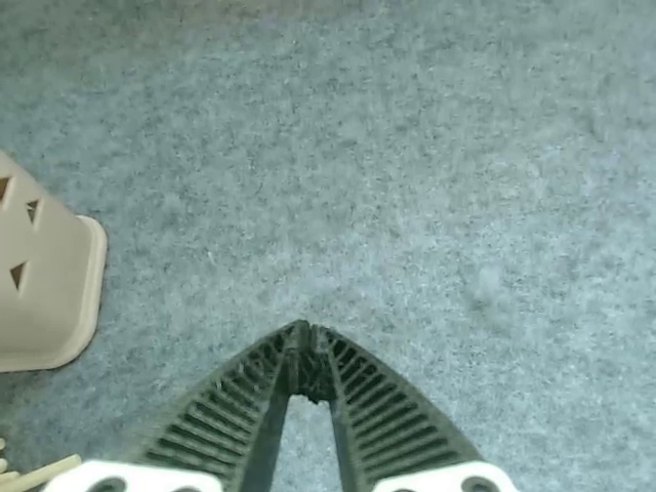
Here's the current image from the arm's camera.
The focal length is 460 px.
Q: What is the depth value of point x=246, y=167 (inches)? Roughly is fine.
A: ~9 in
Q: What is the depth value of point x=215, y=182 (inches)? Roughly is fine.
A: ~9 in
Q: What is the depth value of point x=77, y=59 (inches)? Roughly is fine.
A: ~11 in
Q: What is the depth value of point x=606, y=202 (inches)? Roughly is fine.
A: ~8 in
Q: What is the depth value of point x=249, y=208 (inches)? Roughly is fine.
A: ~9 in
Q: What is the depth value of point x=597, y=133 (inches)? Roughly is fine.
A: ~9 in
